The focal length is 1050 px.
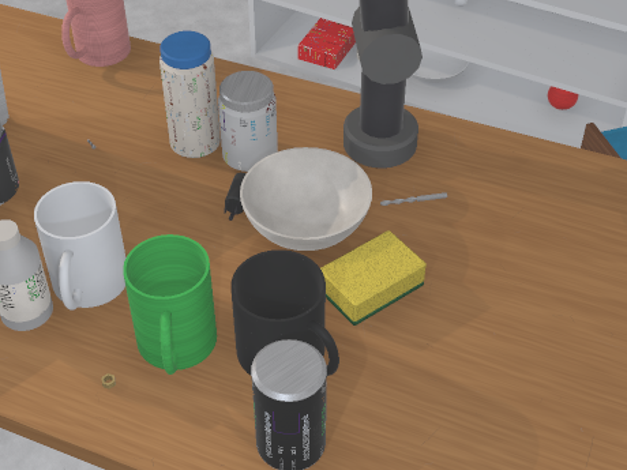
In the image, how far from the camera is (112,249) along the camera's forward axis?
1081mm

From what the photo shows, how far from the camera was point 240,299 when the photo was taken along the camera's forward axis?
104.8 cm

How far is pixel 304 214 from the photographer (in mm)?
1207

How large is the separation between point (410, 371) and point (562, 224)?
10.90 inches

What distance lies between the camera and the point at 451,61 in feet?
7.833

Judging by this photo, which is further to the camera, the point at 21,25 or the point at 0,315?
the point at 21,25

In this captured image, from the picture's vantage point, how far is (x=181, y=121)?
4.041ft

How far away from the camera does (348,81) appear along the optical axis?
235.2cm

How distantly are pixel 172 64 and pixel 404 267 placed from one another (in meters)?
0.348

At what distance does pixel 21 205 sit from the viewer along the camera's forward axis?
1223 millimetres

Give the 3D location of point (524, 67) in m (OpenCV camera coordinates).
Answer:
(0.422, -0.337, 2.113)

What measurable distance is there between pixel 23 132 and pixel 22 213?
0.147 metres

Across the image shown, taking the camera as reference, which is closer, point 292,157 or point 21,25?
point 292,157

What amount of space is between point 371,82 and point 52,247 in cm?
40.7

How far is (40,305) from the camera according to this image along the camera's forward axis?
1081 millimetres

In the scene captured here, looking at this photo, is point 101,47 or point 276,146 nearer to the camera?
point 276,146

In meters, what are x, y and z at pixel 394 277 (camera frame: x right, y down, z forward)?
(0.085, 0.044, 1.099)
